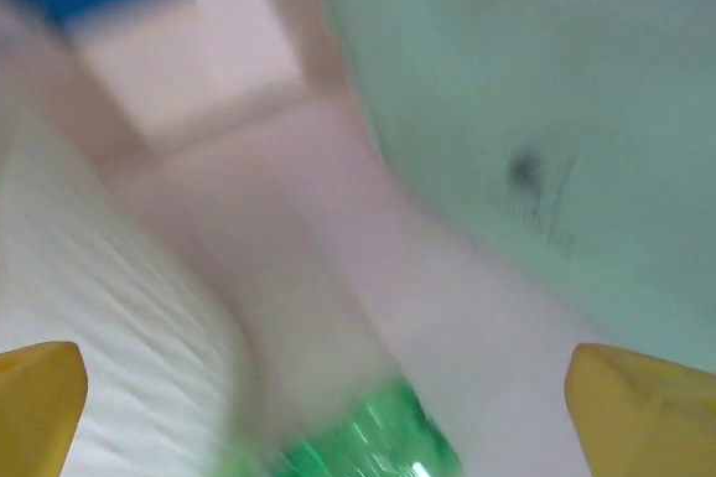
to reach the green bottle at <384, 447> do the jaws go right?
Yes.

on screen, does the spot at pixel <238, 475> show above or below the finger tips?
In the picture, the spot at pixel <238, 475> is below the finger tips.

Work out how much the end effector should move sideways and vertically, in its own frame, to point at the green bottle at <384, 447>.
Go 3.2 cm right and 16.0 cm down.

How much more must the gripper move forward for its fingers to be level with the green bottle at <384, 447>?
It's 9.8 cm.

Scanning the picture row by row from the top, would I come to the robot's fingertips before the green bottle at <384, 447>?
Yes.

